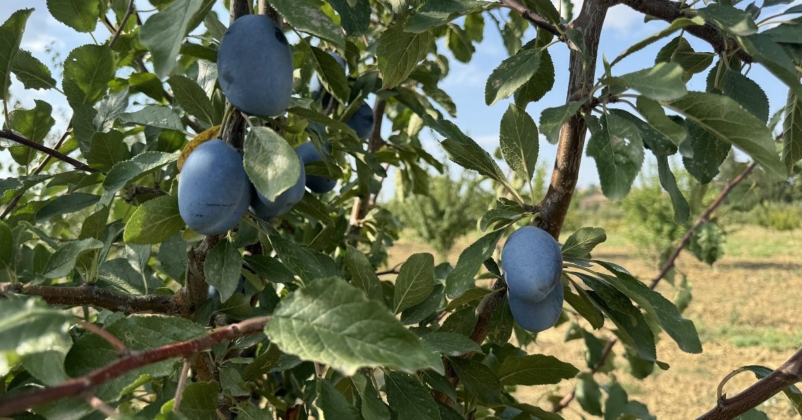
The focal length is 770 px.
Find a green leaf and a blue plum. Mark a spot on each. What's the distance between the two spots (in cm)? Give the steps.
Green leaf: at (343, 330), depth ≈ 29.3 cm
Blue plum: at (256, 67), depth ≈ 36.3 cm
Offset across the image ≈ 12.3 cm
Depth offset = 36.3 - 29.3 = 7.0 cm
Straight-line distance = sqrt(offset across the image^2 + depth offset^2) = sqrt(12.3^2 + 7.0^2) = 14.2 cm
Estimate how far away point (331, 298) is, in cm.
30.0
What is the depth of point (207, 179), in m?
0.366
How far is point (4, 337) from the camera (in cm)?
26.5
